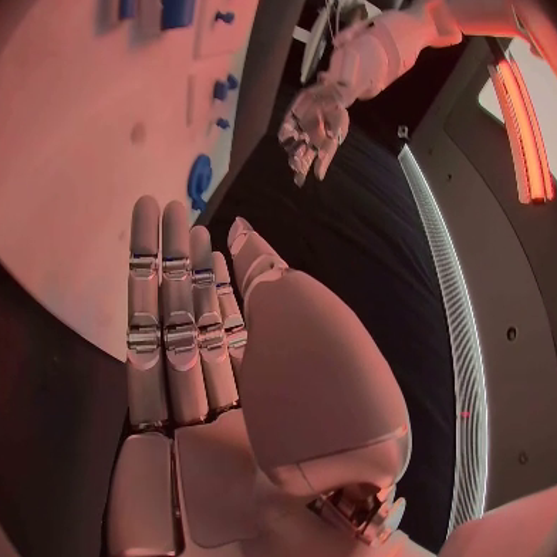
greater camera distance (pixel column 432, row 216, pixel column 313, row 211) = pixel column 432, row 216
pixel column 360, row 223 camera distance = 1.29 m
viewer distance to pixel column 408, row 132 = 2.27 m
